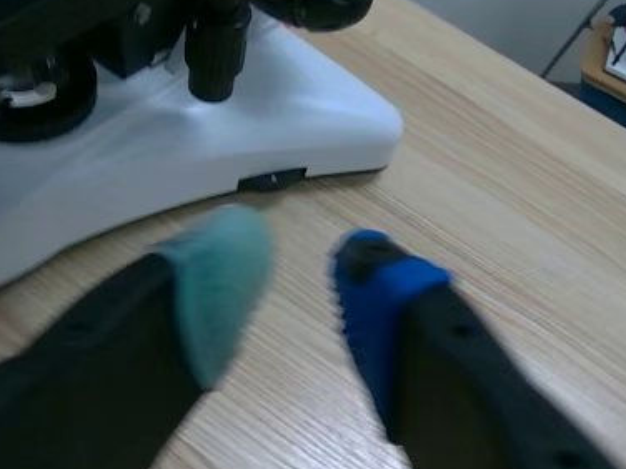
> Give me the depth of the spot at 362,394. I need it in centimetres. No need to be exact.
33 cm
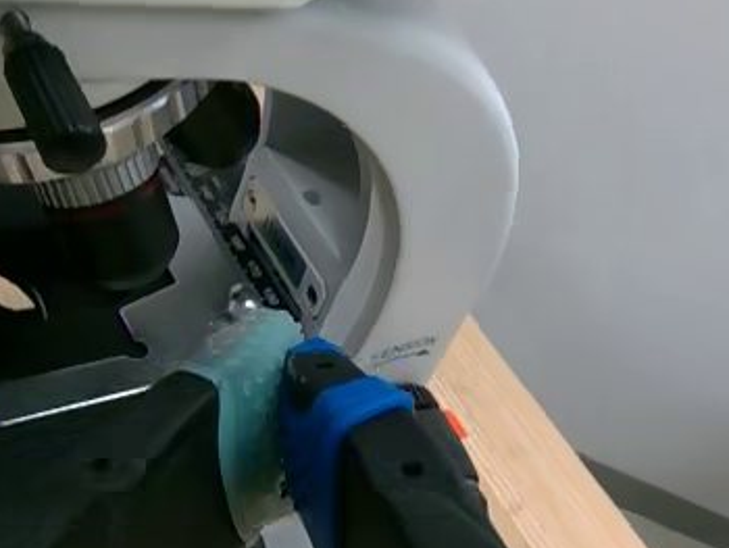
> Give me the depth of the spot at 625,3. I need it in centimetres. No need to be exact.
94 cm
